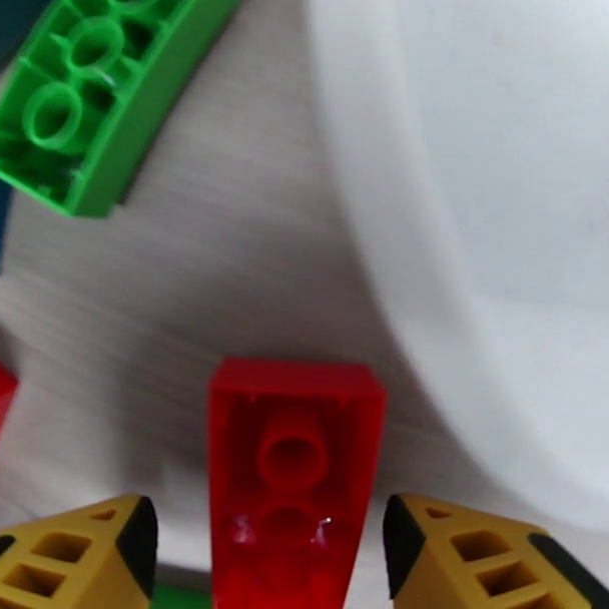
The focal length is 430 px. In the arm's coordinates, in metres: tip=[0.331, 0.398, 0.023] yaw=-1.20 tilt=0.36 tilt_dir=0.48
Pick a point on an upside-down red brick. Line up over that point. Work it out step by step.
Upside-down red brick: at (296, 470)
Where the gripper would land: (289, 518)
Gap right in the image ≈ 0.002 m
Gap up in the image ≈ 0.021 m
Image right, in the arm's axes = (cos(yaw), sin(yaw)) = (cos(-1.20), sin(-1.20)) = (0.362, -0.932)
Image up, in the arm's axes = (-sin(yaw), cos(yaw)) = (0.932, 0.362)
Move = gap right * image right + gap up * image up = 0.002 * (0.362, -0.932) + 0.021 * (0.932, 0.362) = (0.020, 0.006) m
Target = tip + move = (0.331, 0.398) + (0.020, 0.006) = (0.351, 0.404) m
Length of the move = sqrt(0.020^2 + 0.006^2) = 0.021 m
Lined up before moving (within 0.02 m)? 0.021 >= 0.02, so no
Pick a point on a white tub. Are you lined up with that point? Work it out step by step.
White tub: at (530, 249)
Where the gripper would land: (289, 518)
Gap right in the image ≈ 0.058 m
Gap up in the image ≈ 0.062 m
Image right, in the arm's axes = (cos(yaw), sin(yaw)) = (cos(-1.20), sin(-1.20)) = (0.362, -0.932)
Image up, in the arm's axes = (-sin(yaw), cos(yaw)) = (0.932, 0.362)
Move = gap right * image right + gap up * image up = 0.058 * (0.362, -0.932) + 0.062 * (0.932, 0.362) = (0.079, -0.032) m
Target = tip + move = (0.331, 0.398) + (0.079, -0.032) = (0.410, 0.366) m
Length of the move = sqrt(0.079^2 + (-0.032)^2) = 0.085 m
Lined up (within 0.02 m)? 0.085 >= 0.02, so no
